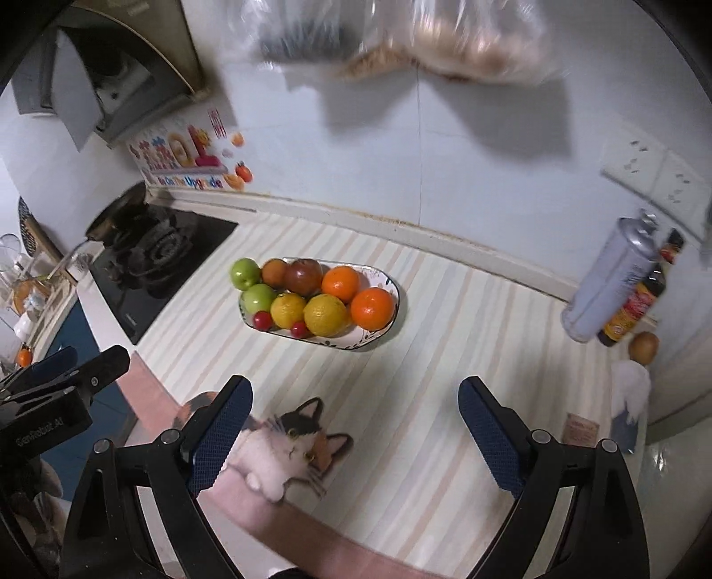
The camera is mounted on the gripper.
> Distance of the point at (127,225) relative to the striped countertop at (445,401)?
About 101.7 cm.
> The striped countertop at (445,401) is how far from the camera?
33.1 cm or so.
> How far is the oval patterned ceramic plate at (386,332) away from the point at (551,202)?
Roughly 31.1 cm.
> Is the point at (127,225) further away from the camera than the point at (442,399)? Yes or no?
Yes.
